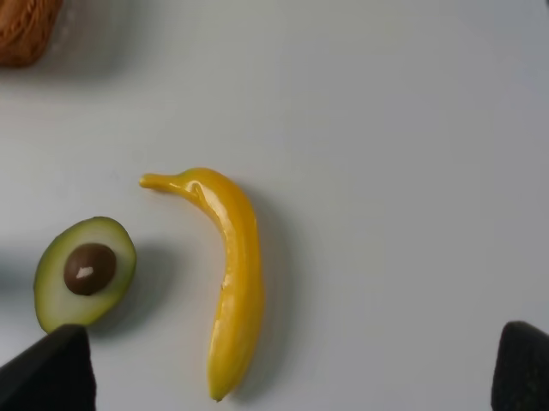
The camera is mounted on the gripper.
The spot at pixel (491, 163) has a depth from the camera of 19 in.
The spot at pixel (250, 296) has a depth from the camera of 15 in.
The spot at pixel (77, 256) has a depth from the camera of 15 in.
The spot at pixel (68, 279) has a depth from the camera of 15 in.
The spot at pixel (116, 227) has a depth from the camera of 16 in.
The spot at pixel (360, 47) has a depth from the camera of 21 in.
